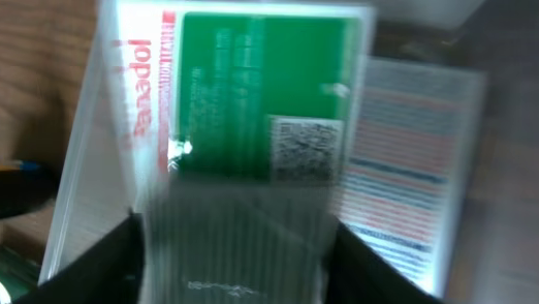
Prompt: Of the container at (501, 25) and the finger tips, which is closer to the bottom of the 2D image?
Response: The finger tips

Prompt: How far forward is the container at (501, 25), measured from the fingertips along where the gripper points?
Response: 0.083 m

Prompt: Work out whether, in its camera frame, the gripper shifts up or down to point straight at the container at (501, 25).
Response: Up

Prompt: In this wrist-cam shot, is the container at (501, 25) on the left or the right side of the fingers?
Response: Right

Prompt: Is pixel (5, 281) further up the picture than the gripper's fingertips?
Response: No

